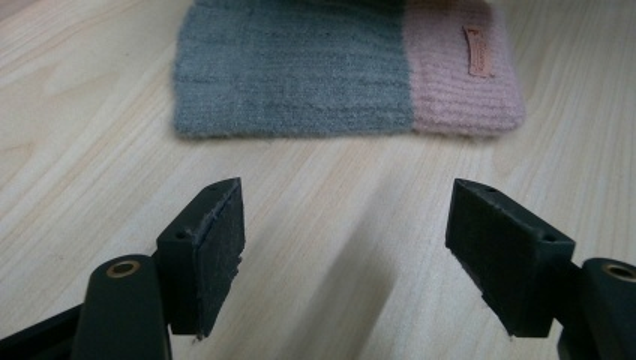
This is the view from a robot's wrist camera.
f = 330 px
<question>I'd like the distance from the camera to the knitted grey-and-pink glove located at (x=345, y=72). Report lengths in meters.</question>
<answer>That's 0.141 m.</answer>
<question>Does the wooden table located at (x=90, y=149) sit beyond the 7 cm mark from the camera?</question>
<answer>yes</answer>
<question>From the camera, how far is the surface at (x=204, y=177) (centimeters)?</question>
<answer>12.6 cm from the camera.</answer>
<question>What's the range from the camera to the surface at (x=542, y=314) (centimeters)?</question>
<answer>6.6 cm from the camera.</answer>
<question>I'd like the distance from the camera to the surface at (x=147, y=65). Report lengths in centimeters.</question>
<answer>Around 14.2 cm.</answer>
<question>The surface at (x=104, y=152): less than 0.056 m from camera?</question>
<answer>no</answer>
